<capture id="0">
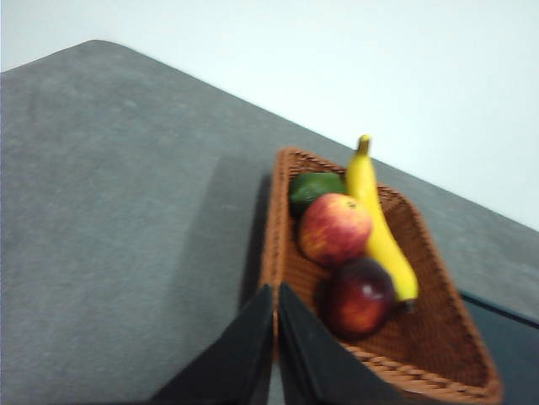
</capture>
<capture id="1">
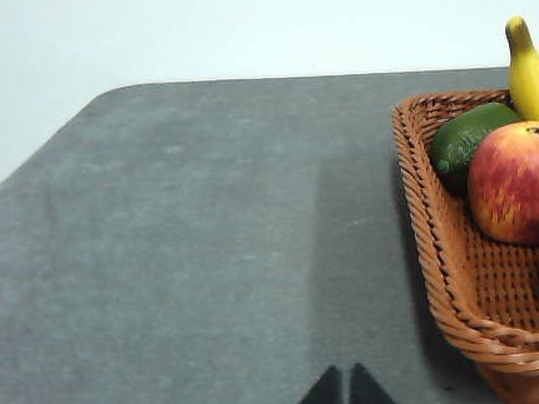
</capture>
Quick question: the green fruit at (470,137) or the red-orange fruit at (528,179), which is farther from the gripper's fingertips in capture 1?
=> The green fruit
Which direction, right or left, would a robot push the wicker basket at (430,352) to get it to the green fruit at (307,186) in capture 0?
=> Left
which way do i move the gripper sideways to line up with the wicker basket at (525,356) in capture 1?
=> Right
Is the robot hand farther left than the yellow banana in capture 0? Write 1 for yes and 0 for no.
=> 1
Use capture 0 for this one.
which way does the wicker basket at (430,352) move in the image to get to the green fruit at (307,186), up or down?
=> Up
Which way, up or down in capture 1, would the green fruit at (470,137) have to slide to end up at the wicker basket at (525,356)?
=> Down
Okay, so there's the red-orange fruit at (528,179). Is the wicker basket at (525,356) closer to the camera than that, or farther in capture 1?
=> Closer
